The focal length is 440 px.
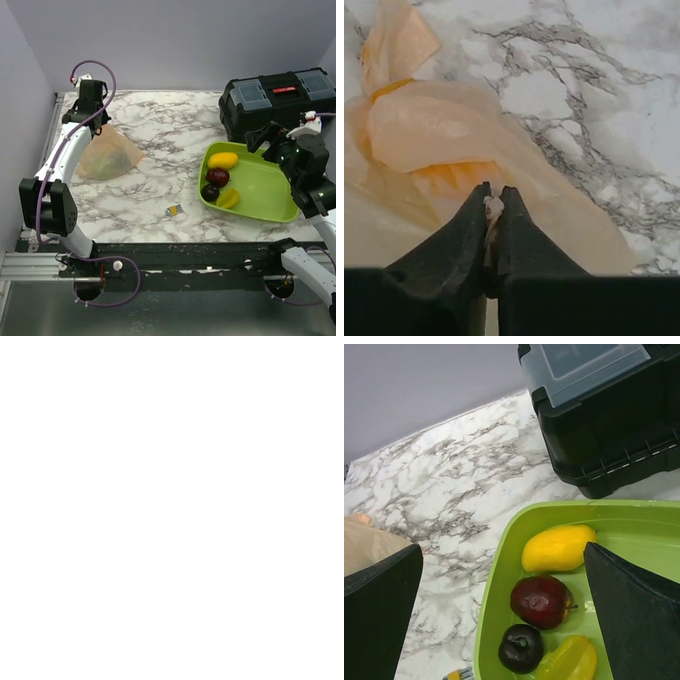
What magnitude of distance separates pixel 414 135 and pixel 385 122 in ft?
0.049

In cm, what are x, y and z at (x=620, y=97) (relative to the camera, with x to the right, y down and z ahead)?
(8.9, -5.8, 35.4)

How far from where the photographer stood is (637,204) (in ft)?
1.173

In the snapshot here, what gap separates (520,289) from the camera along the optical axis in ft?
0.108

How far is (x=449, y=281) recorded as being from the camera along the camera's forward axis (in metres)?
0.073

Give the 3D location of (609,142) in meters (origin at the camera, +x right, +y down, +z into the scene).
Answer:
(0.080, -0.021, 0.354)

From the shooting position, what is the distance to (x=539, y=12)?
34.5 centimetres

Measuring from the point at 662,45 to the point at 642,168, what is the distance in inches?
4.12

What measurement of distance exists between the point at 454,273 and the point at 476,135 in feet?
0.389

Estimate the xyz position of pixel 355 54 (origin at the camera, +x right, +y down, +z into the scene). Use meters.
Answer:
(-0.121, -0.088, 0.332)

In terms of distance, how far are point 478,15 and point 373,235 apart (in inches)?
8.67

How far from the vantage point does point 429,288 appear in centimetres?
7.0

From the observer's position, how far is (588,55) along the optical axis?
1.149 feet

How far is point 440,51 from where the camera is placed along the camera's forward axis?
0.338m

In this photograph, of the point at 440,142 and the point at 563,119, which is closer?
the point at 440,142

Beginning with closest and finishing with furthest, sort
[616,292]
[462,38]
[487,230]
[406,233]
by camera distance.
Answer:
[616,292] < [487,230] < [406,233] < [462,38]

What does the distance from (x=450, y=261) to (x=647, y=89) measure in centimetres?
30.9

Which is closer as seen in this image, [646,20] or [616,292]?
[616,292]

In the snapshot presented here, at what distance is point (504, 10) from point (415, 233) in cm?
22.6

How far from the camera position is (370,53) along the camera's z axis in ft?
0.993

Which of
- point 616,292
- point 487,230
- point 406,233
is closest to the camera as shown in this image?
point 616,292

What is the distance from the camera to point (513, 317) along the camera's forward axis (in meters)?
0.032

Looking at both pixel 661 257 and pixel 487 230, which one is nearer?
pixel 487 230
